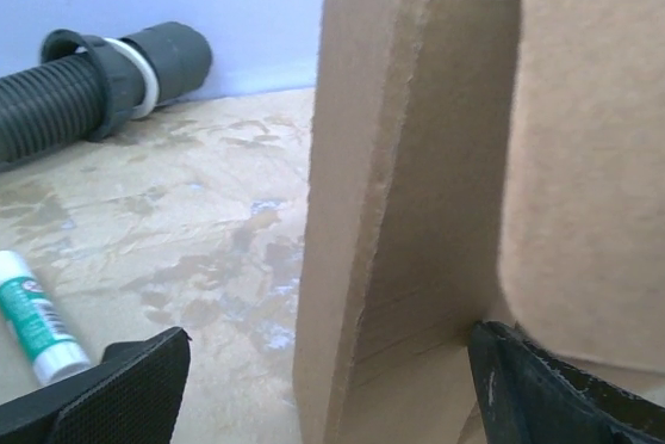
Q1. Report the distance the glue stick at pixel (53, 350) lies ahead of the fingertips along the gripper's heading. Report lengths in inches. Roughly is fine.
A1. Around 1 in.

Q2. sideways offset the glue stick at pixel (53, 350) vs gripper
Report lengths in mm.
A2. Left by 121 mm.

